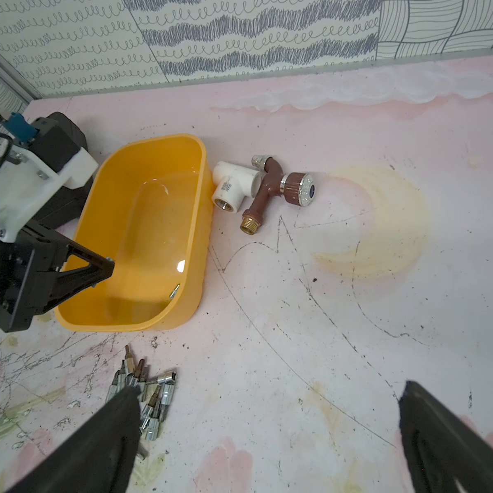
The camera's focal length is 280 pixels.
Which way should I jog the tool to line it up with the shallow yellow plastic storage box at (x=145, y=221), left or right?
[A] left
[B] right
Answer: [A] left
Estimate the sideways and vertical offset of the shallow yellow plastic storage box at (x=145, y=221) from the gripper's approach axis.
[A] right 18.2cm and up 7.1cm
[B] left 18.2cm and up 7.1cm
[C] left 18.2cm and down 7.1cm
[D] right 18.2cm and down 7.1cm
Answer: [C] left 18.2cm and down 7.1cm
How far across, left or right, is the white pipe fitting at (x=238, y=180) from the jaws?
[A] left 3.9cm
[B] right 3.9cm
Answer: [A] left 3.9cm
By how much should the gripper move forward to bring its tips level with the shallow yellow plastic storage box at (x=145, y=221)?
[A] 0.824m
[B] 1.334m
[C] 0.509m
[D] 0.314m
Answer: [D] 0.314m
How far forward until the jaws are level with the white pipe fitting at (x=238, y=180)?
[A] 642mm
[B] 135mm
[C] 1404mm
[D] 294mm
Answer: [D] 294mm
